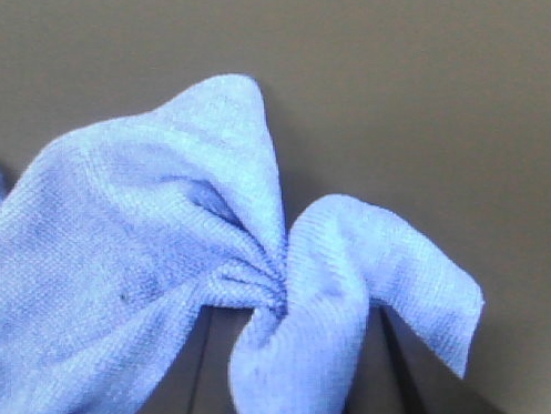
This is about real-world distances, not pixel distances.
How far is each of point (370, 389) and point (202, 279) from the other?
1.94 inches

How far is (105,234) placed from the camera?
0.142 m

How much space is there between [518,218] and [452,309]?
1.67 inches

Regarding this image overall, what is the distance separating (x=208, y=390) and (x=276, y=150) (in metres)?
0.088

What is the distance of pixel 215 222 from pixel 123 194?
0.025 metres

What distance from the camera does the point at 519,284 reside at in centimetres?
14.9

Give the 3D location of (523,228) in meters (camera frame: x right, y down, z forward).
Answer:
(0.070, 0.006, 0.153)

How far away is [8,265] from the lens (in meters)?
0.140

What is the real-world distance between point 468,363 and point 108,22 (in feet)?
0.477

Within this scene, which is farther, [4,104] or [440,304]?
[4,104]

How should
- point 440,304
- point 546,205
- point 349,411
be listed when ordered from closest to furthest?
1. point 349,411
2. point 440,304
3. point 546,205

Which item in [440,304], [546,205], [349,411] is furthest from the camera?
[546,205]

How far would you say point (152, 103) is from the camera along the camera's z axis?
16.6 cm

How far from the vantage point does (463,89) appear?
165mm

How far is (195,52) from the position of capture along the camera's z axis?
0.559ft

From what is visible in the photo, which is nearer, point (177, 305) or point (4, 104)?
point (177, 305)

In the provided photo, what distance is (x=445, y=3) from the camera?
17.3 centimetres

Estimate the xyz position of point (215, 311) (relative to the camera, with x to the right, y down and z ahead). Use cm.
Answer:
(-1.2, 2.1, 11.0)

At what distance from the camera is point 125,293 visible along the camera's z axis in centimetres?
14.2

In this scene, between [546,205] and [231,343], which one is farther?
[546,205]

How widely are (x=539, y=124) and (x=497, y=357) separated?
7.0cm

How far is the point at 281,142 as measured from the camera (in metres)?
0.162

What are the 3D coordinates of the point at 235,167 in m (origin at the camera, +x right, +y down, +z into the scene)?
(-0.009, -0.009, 0.131)
